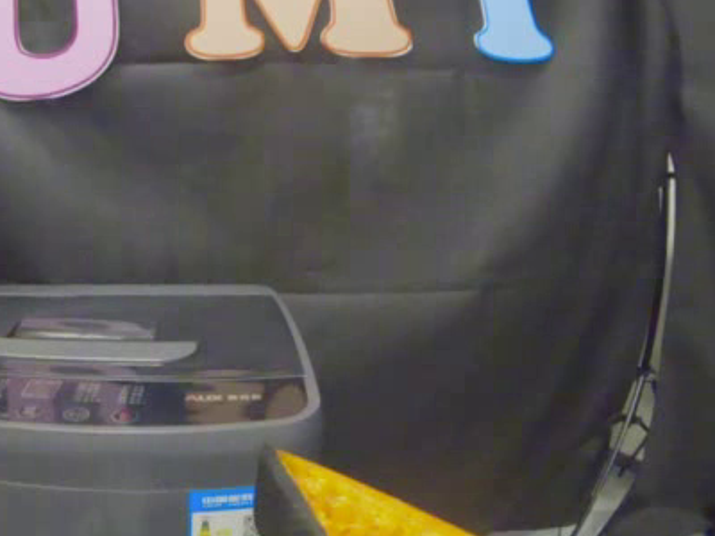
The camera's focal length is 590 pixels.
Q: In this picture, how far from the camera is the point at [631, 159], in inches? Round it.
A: From the lens, the point at [631, 159] is about 36 inches away.
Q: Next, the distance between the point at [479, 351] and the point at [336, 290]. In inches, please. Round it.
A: The 3D distance between the point at [479, 351] and the point at [336, 290] comes to 10 inches.
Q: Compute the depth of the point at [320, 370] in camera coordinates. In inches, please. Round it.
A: From the viewpoint of this photo, the point at [320, 370] is 32 inches away.
